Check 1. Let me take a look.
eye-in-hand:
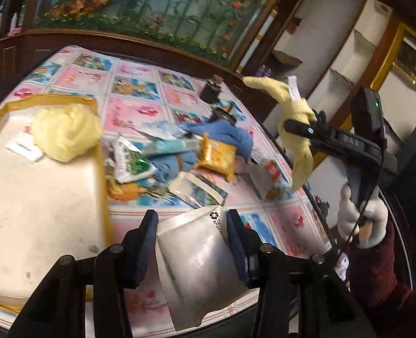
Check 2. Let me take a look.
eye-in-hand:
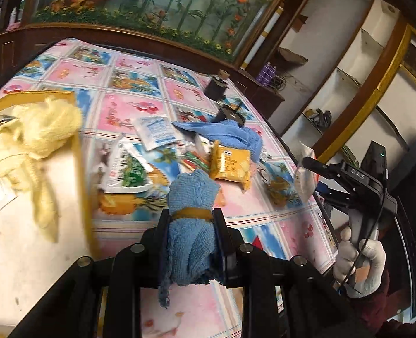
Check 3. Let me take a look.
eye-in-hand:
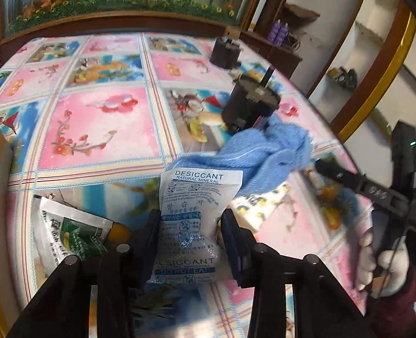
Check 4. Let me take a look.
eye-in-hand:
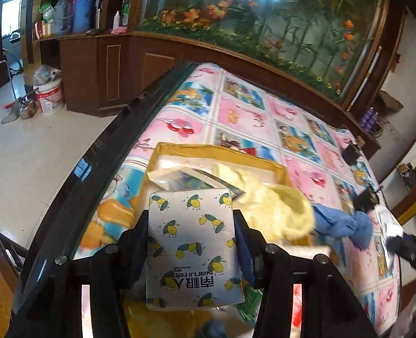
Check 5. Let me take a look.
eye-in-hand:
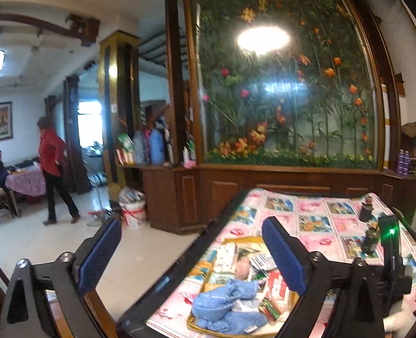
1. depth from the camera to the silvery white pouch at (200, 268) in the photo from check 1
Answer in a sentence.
It's roughly 93 mm from the lens.
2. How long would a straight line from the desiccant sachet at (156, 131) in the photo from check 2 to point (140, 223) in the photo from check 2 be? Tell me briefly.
Around 141 mm.
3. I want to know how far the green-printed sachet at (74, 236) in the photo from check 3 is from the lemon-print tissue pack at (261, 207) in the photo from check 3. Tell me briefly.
Straight line: 144 mm.
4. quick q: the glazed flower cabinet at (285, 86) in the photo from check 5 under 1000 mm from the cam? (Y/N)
N
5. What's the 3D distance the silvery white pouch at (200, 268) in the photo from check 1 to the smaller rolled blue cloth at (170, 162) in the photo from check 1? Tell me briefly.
Estimated: 182 mm.
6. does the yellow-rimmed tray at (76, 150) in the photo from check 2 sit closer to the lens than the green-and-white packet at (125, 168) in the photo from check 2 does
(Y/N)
Y
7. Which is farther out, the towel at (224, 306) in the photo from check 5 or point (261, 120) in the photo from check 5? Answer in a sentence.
Point (261, 120) in the photo from check 5 is the more distant one.
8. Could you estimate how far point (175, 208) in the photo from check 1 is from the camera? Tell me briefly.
About 245 mm.
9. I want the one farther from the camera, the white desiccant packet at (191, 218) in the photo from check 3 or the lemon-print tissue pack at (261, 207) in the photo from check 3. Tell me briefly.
the lemon-print tissue pack
